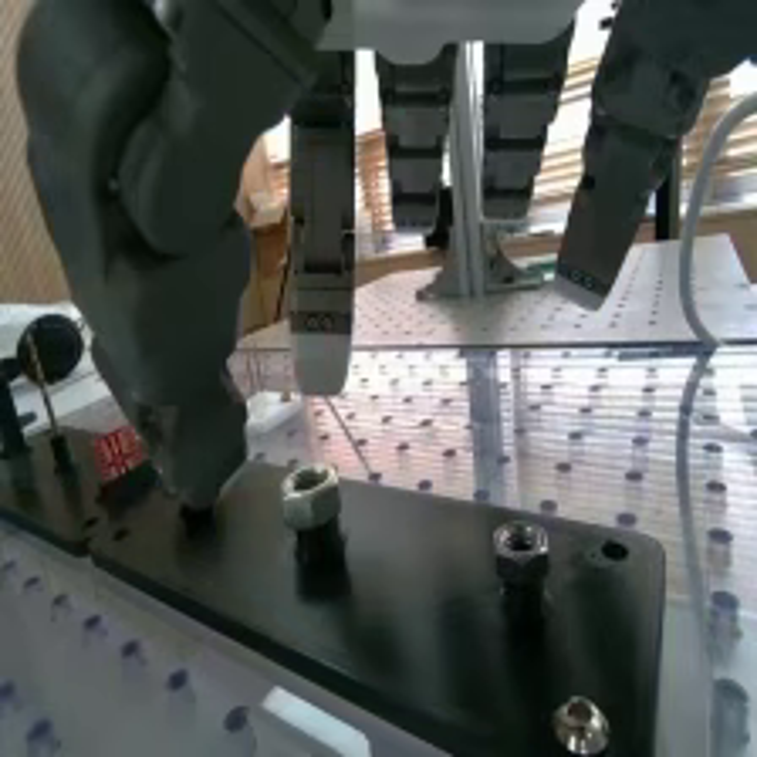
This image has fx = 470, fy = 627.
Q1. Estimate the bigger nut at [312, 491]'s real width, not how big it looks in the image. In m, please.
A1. 0.017

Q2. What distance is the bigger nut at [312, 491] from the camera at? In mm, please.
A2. 146

